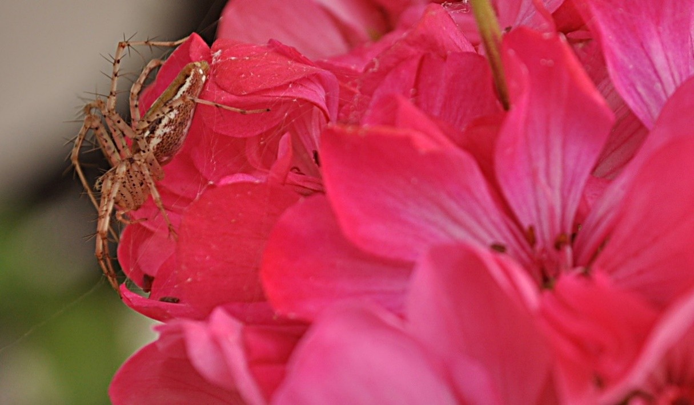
> What's the range from the camera to the pink flower located at (448,180)? In inches, please.
2.5in
> From this vantage point, how far off is the lynx spider located at (143,144)? In inches, please.
3.4in
> For this image, determine the depth of the spot at (206,242). In inches, please.
2.8in
> how far the pink flower located at (448,180) from the lynx spider located at (143,144)
In inches, please.
1.2in
> Can you tell how far the spot at (349,184) is from the camera? In inches, please.
2.5in
